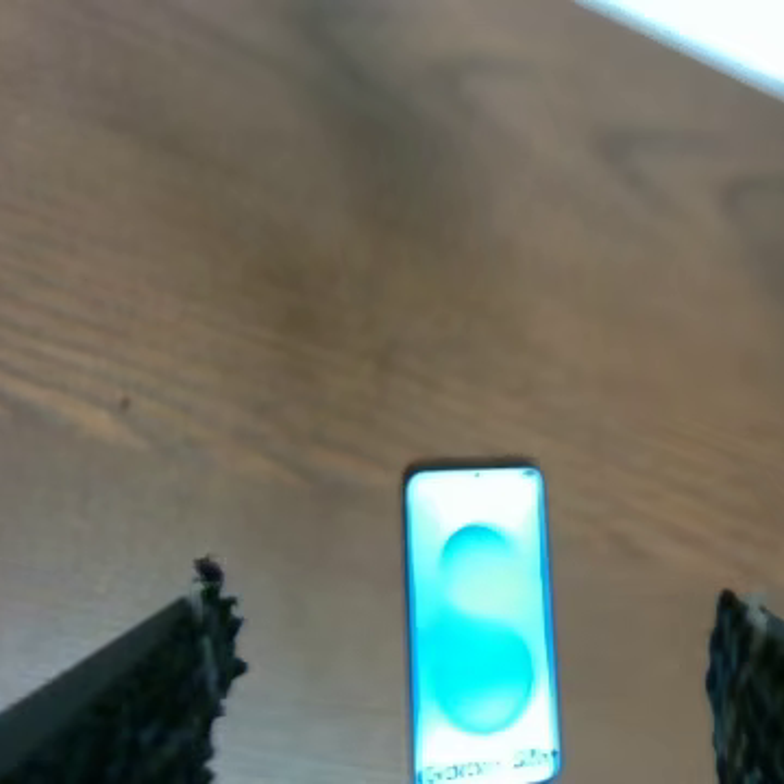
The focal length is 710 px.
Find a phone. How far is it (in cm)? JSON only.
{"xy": [482, 665], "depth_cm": 35.0}
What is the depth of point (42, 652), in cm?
29.6
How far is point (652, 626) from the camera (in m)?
0.395
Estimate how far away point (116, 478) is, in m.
0.317
